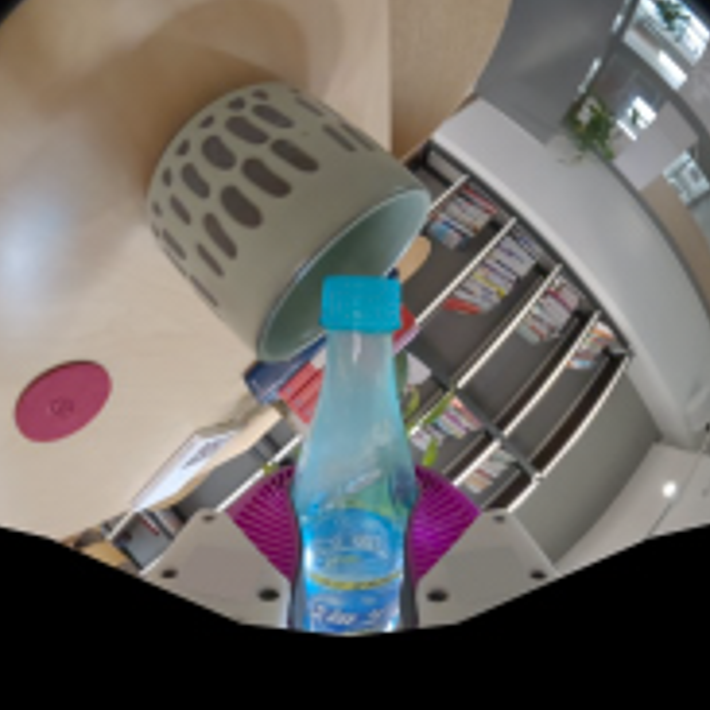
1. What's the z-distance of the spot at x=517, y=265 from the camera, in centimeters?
Approx. 189.3 centimeters.
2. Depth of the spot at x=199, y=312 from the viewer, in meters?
Approx. 0.239 meters.
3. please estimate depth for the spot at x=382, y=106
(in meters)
Approx. 0.185 meters.
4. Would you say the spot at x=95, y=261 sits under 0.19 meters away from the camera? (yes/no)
Yes.
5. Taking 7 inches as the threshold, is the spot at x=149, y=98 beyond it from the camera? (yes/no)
No.
